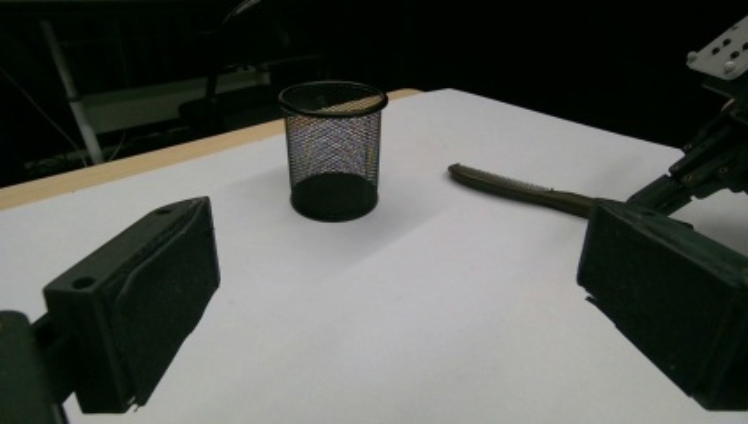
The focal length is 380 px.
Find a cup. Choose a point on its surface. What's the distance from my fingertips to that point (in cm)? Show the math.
Where the fingertips would meet: at (408, 218), depth: about 11.2 cm
Cup: at (334, 198), depth: about 32.4 cm
Ahead = object depth - fingertip depth = 32.4 - 11.2 = 21.2 cm
Right of the fingertips: about -4.3 cm
Down from the fingertips: about -1.3 cm
Straight-line distance = sqrt(ahead^2 + right^2 + down^2) = sqrt(21.2^2 + (-4.3)^2 + (-1.3)^2) = 21.7 cm
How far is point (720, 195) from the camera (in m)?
0.40
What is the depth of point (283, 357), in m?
0.22
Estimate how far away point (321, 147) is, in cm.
29.7
